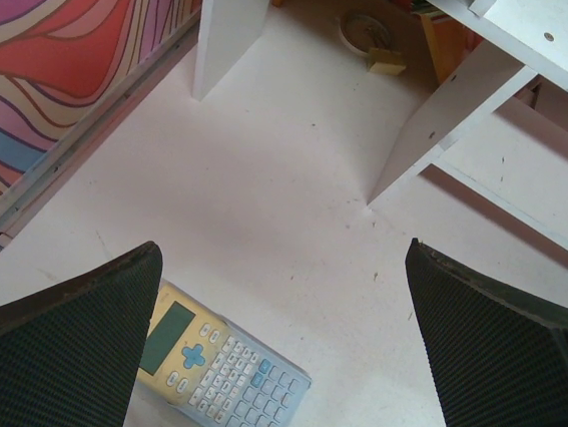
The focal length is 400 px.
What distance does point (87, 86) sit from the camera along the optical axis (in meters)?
0.445

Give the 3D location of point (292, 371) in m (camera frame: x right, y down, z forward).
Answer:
(0.007, 0.142, 0.359)

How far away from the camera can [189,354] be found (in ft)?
1.115

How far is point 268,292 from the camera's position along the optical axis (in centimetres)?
39.7

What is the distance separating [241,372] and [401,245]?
23.4cm

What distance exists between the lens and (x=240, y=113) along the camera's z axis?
0.476 m

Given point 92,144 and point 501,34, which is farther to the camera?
point 92,144

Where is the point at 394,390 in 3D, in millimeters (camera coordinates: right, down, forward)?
(110, 176, 392)

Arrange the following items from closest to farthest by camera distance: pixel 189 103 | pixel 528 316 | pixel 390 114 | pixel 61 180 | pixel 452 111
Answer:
pixel 528 316 < pixel 452 111 < pixel 61 180 < pixel 189 103 < pixel 390 114

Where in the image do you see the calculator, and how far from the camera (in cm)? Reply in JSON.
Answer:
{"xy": [222, 359], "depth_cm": 34.5}

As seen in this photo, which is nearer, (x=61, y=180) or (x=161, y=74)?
(x=61, y=180)

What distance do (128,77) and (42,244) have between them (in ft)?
0.838

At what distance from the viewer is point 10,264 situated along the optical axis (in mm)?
344

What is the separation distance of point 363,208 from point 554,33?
0.252m

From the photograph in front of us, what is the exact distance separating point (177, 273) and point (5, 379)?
317 millimetres

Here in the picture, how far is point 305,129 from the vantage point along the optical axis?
0.493m

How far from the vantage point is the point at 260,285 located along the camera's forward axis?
39.8 centimetres

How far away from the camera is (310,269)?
420mm
